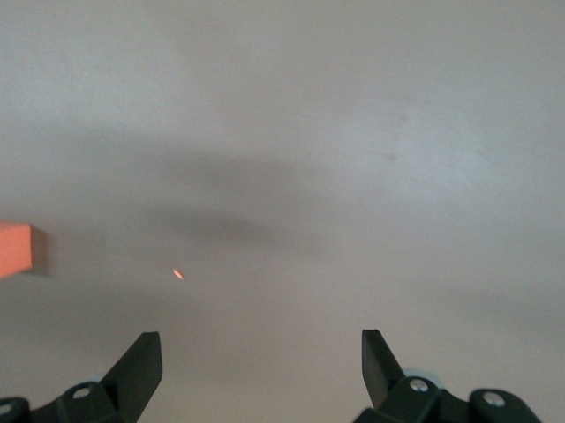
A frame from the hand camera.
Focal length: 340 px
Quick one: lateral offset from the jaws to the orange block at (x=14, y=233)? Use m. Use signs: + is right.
-0.334
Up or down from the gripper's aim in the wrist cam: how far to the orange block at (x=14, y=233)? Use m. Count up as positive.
+0.001
